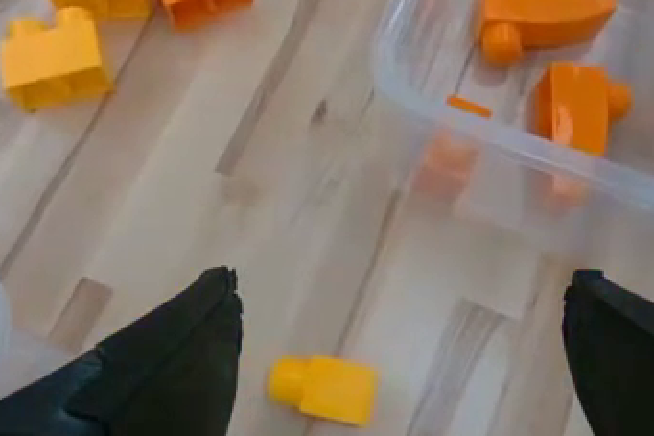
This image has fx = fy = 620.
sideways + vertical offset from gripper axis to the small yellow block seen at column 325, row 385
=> left 2.4 cm, then down 16.2 cm
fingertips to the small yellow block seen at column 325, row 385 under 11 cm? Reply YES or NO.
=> NO
